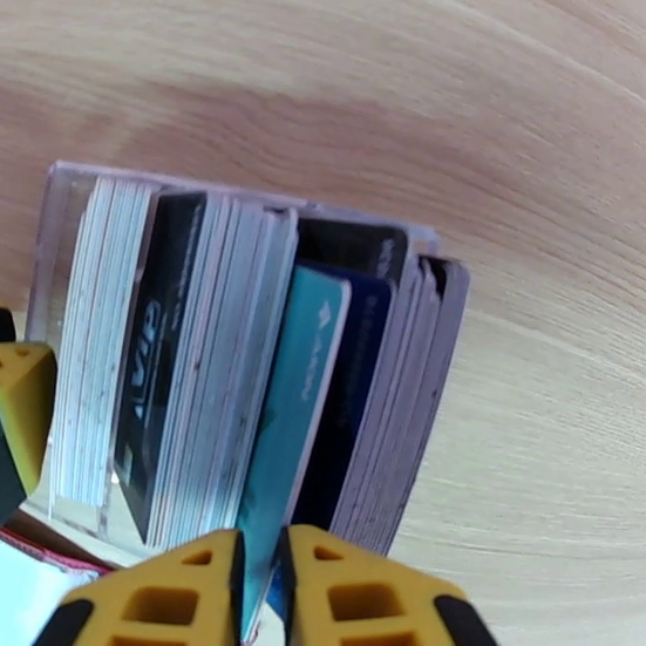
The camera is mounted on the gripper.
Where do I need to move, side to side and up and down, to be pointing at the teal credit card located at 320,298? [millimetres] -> right by 10, up by 42
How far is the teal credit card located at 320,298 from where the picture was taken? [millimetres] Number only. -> 95
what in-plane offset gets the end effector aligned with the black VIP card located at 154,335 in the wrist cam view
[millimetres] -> left by 25, up by 28
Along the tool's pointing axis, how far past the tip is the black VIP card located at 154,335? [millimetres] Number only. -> 36
